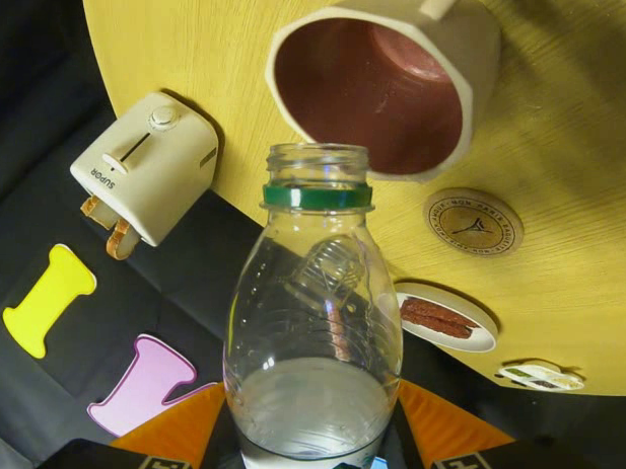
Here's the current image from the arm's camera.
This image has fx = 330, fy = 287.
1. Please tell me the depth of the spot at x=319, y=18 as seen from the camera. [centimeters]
8.5 centimeters.
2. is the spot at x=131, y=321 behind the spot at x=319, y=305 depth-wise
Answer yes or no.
Yes.
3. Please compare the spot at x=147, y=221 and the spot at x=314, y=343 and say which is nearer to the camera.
The spot at x=314, y=343.
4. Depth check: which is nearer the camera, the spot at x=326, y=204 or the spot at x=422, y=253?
The spot at x=326, y=204.
